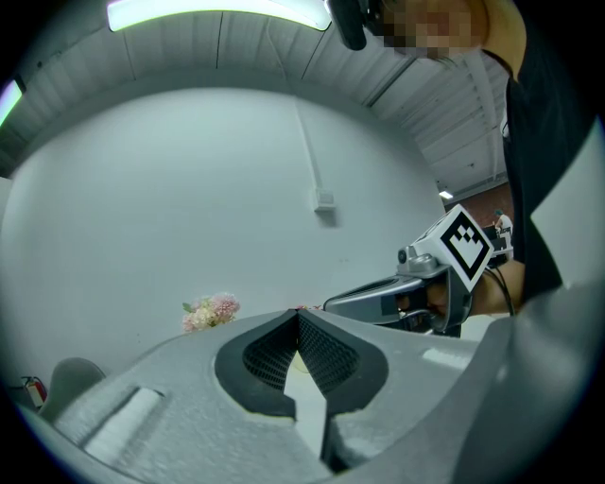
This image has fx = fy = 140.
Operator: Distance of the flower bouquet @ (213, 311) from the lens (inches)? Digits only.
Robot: 9.8
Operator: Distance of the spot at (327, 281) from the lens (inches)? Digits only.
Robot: 21.8
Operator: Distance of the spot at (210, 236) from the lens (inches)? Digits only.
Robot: 16.9
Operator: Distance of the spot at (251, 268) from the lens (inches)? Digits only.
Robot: 18.0
